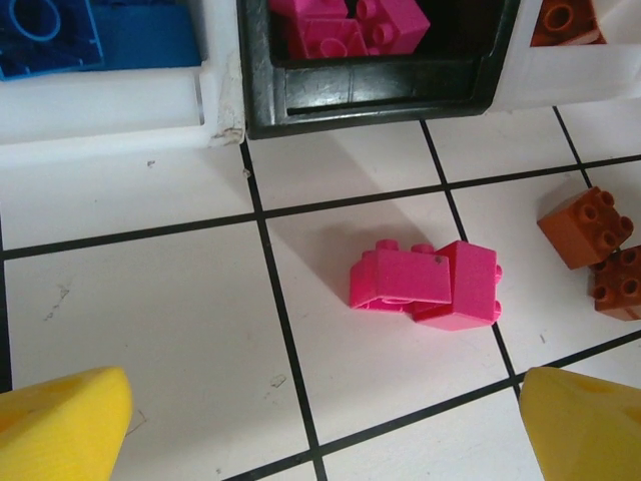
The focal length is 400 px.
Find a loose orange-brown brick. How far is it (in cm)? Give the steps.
Pixel: (584, 226)
Edge pixels: (556, 250), (614, 208)
Apparent span = sqrt((614 - 556)^2 + (250 - 208)^2) = 72 px
Real span ≈ 3.6 cm
Depth = focal length * real span / apparent span = 400 * 3.6 / 72 = 20.0 cm
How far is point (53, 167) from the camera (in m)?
0.160
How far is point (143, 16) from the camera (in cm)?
15.1
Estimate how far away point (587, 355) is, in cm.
20.1
